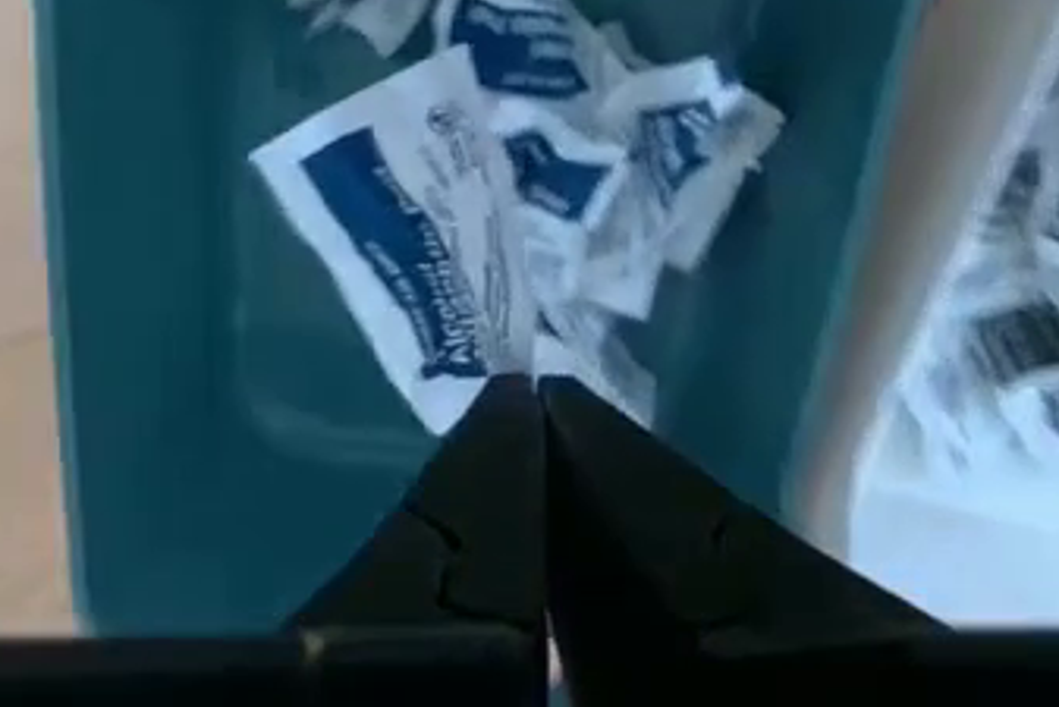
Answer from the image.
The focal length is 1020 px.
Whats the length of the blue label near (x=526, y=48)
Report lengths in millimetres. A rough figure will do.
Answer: 27mm.
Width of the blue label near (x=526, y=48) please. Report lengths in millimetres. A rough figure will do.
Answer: 18mm.
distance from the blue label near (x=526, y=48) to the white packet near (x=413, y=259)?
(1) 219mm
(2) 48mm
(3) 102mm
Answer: (3) 102mm
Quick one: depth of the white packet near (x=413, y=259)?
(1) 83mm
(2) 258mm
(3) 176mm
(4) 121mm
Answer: (4) 121mm
